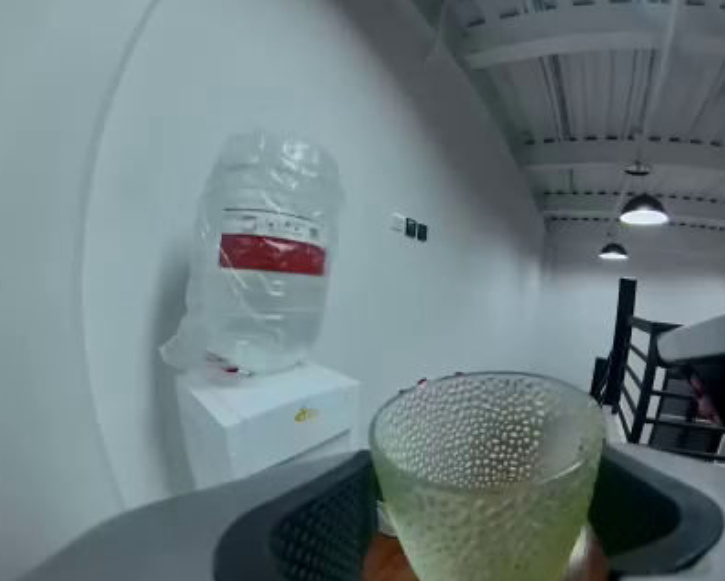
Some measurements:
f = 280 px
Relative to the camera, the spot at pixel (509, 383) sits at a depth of 0.103 m.
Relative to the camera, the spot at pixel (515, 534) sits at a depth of 0.054 m.
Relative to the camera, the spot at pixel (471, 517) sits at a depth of 0.058 m.
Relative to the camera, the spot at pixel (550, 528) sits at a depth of 0.053 m.
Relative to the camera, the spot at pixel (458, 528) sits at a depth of 0.060 m.
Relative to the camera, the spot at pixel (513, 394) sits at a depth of 0.101 m.
